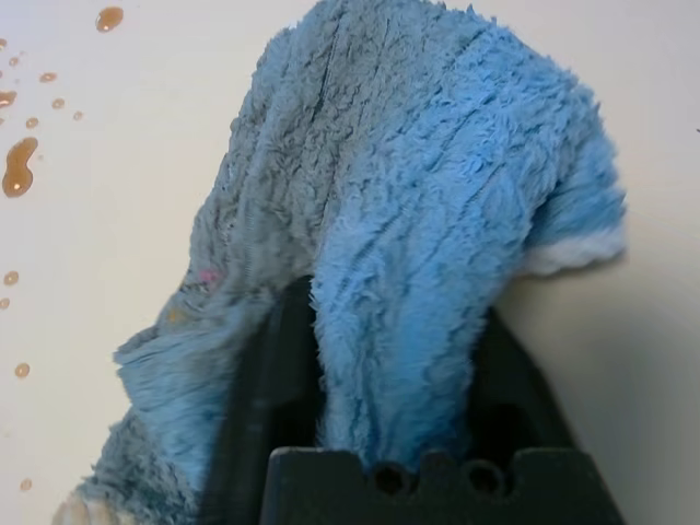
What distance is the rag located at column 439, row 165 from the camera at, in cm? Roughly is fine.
approx. 9 centimeters
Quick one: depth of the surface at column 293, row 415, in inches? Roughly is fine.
approx. 3 inches
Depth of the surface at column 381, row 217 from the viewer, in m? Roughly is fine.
approx. 0.09 meters
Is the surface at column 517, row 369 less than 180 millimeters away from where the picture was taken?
yes
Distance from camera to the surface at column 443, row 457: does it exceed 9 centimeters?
no
